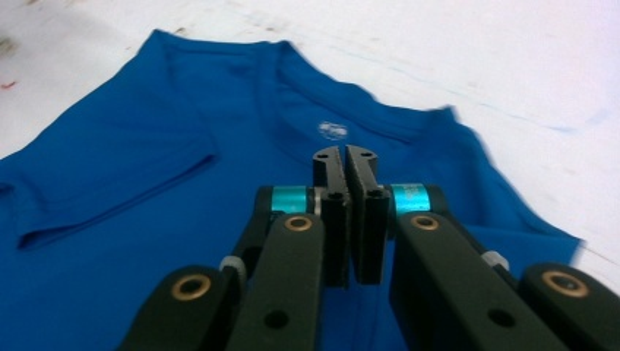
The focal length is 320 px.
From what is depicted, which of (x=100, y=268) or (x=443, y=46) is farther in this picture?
(x=443, y=46)

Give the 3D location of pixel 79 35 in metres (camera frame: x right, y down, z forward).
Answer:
(-0.195, -0.118, 0.267)

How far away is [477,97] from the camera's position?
7.93 inches

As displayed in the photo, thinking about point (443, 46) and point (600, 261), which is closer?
point (600, 261)

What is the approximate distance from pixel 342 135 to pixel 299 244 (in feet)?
0.432

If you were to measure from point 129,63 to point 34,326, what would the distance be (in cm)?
17.8

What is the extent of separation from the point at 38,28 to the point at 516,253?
394 millimetres

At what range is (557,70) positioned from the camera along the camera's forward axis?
0.676 feet

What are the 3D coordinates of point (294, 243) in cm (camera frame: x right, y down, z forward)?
(-0.3, 1.4, 6.6)

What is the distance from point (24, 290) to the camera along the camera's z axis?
0.164 metres

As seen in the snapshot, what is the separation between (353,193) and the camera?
0.097 m

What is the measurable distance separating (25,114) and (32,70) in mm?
47

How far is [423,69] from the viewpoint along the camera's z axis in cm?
21.6

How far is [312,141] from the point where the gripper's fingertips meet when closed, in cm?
8.2

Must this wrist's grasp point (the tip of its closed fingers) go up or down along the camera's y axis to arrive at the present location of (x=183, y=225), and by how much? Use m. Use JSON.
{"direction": "down", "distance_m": 0.022}

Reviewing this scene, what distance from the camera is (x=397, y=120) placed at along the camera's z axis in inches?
7.59

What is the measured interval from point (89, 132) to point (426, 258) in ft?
0.745

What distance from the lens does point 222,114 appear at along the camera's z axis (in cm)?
21.0

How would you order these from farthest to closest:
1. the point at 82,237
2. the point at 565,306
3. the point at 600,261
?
1. the point at 82,237
2. the point at 600,261
3. the point at 565,306

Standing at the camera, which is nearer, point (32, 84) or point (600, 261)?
point (600, 261)

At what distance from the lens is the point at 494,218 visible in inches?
6.15

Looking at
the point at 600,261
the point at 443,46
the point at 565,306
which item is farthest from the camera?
the point at 443,46

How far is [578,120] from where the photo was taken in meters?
0.187

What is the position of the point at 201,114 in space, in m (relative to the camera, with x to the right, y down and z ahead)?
(-0.072, -0.040, 0.212)

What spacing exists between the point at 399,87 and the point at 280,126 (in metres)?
0.084

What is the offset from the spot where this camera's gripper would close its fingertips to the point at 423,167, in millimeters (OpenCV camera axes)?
(54, -11, 62)

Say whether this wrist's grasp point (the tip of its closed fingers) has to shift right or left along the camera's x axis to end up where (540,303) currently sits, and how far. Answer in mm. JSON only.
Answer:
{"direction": "right", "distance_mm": 31}
